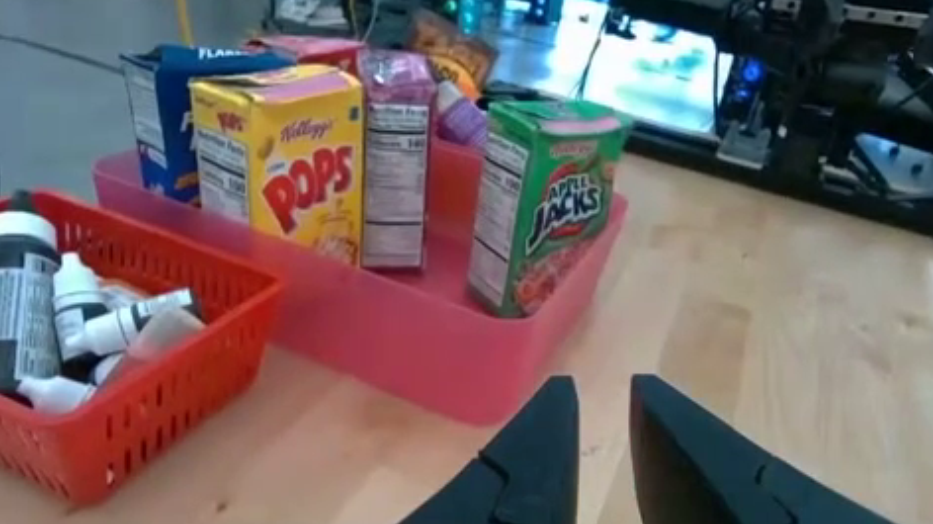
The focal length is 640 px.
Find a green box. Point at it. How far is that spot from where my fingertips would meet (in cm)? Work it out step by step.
Where the fingertips would meet: pixel (598, 397), depth ≈ 11.0 cm
Green box: pixel (558, 139), depth ≈ 33.2 cm
Ahead = object depth − fingertip depth = 33.2 − 11.0 = 22.2 cm
Right of the fingertips ≈ 0.0 cm
Down from the fingertips ≈ -9.5 cm
Distance = √(ahead² + right² + down²) = √(22.2² + 0.0² + (-9.5)²) = 24.1 cm
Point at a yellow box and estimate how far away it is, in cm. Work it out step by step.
Location: (277, 119)
Edges: (198, 165), (362, 165)
Span in the image = 362 − 198 = 164 px
Real span ≈ 8.0 cm
Distance from the camera = focal length × real span ÷ span in the image = 640 × 8.0 ÷ 164 = 31.2 cm
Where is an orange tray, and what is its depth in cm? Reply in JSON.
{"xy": [80, 449], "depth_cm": 21.1}
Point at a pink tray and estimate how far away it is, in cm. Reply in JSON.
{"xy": [396, 329], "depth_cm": 29.0}
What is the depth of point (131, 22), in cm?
394.7
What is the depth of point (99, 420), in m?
0.211
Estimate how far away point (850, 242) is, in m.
0.593
